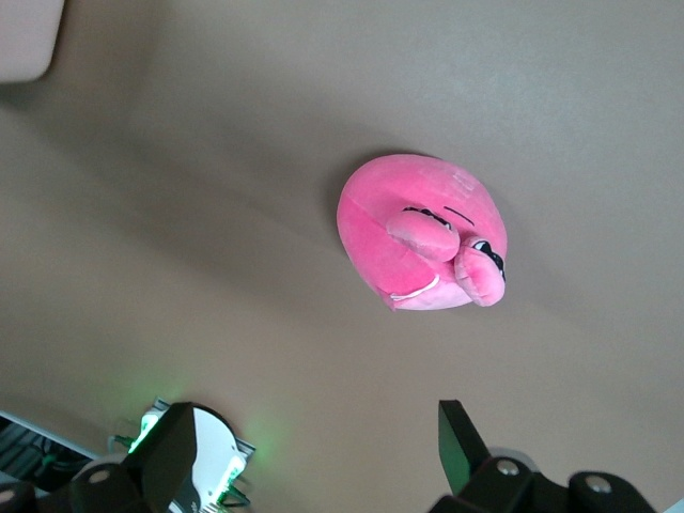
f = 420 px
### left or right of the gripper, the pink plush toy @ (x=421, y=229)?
Right, as far as I can tell.

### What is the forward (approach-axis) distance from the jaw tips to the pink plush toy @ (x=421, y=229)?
16.4 cm more.

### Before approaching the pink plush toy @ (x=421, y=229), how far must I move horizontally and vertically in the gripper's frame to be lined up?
Shift 7.2 cm right and 6.4 cm up.

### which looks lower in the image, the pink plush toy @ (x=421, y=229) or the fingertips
In the image, the fingertips appear lower than the pink plush toy @ (x=421, y=229).

